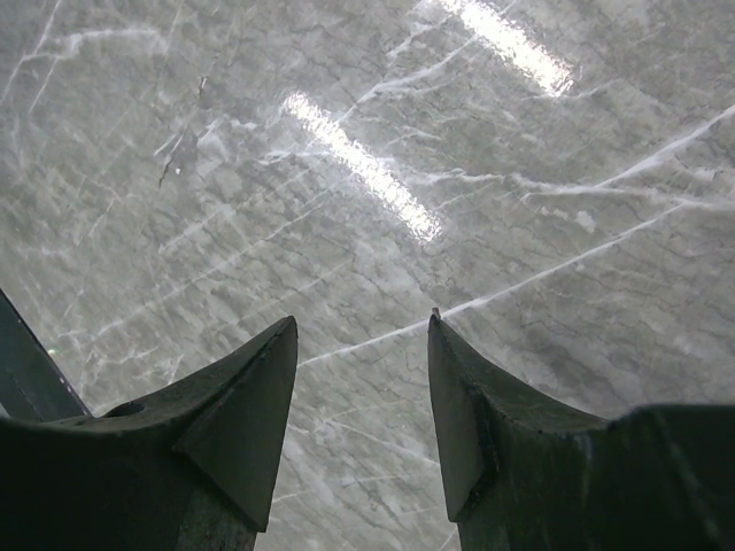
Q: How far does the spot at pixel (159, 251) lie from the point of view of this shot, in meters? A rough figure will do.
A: ~0.30m.
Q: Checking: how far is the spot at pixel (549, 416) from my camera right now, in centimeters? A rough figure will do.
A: ~7cm.
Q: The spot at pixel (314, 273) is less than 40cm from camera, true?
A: Yep.
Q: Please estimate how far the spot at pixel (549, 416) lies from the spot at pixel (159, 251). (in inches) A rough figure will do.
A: ~11in.
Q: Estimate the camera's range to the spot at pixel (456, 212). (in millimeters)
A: ~200mm.
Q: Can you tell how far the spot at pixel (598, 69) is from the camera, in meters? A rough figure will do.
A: ~0.16m.
